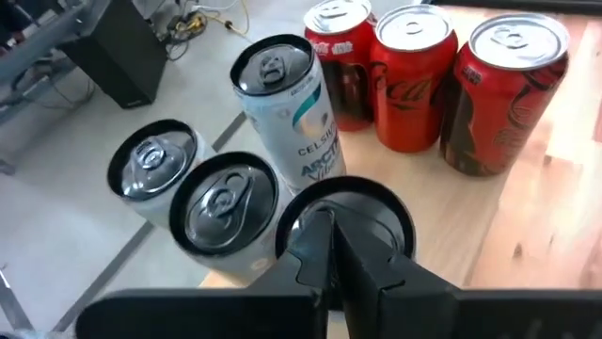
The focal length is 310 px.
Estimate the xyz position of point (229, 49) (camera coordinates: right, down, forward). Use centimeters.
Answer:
(-54.7, -91.1, 225.5)

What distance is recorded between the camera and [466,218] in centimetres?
25.8

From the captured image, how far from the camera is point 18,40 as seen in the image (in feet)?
6.48

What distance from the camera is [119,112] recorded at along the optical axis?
7.184 feet

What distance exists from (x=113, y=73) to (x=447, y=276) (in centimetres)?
224.4

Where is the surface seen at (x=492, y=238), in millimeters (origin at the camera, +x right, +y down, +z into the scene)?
(236, 83, 379)

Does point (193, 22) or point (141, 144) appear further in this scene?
point (193, 22)

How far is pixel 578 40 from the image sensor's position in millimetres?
507

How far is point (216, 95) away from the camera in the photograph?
201.2cm

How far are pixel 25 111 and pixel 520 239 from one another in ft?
10.75

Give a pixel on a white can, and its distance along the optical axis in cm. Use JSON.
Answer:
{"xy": [343, 218], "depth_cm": 9.9}

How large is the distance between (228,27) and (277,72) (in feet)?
8.42

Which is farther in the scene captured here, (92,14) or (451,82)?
(92,14)

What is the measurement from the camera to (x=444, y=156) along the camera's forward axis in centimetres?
28.2

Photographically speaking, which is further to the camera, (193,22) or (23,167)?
(193,22)

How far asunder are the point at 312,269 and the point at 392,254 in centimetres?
2.1

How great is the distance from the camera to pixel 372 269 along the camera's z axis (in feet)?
0.21

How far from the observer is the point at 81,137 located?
7.021ft
